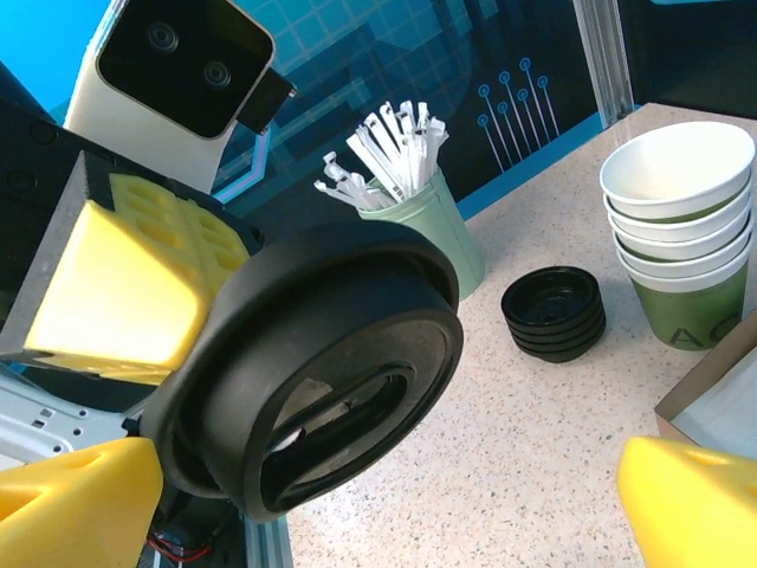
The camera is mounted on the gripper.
The distance separating the cup at pixel column 692, row 312 from the fingertips is 34.0 cm.
